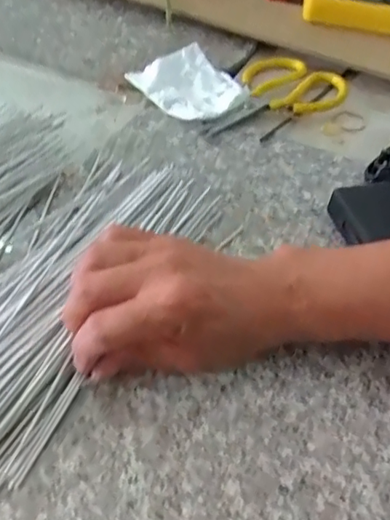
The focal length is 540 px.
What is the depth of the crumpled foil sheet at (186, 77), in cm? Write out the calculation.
Edges: (124, 75), (248, 95)
Physical size across the view ≈ 12.7 cm
Apparent size = √((248 - 124)² + (95 - 75)²) = 126 px
Depth = focal length × physical size / apparent size = 540 × 12.7 / 126 = 54.4 cm
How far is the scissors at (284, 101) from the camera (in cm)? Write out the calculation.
Edges: (202, 130), (345, 97)
Physical size across the view ≈ 14.7 cm
Apparent size = √((345 - 202)² + (130 - 97)²) = 147 px
Depth = focal length × physical size / apparent size = 540 × 14.7 / 147 = 54.0 cm
